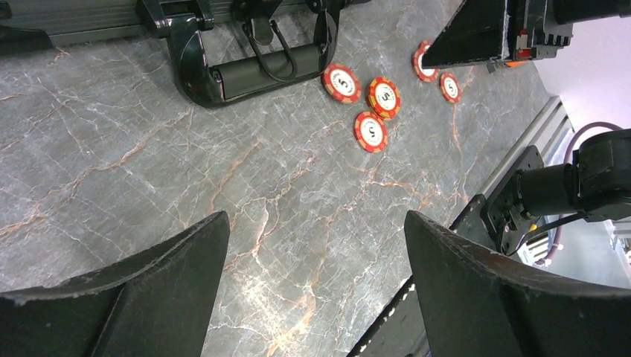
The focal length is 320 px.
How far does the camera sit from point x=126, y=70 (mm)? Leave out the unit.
195
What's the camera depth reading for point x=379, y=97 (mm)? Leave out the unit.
307
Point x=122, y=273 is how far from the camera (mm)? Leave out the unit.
79
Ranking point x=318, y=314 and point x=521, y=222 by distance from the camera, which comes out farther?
point x=521, y=222
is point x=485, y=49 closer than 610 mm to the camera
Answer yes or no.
yes
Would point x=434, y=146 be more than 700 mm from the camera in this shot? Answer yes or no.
no
